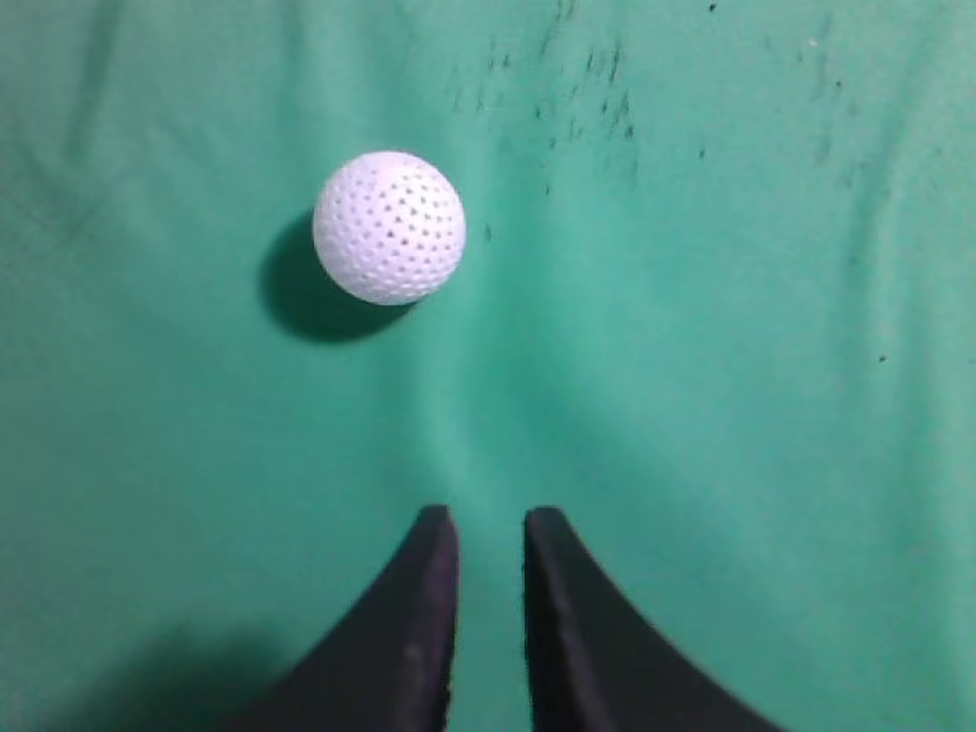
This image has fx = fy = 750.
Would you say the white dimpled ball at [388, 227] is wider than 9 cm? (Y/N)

N

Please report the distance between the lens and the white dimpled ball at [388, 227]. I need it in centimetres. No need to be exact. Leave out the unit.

18

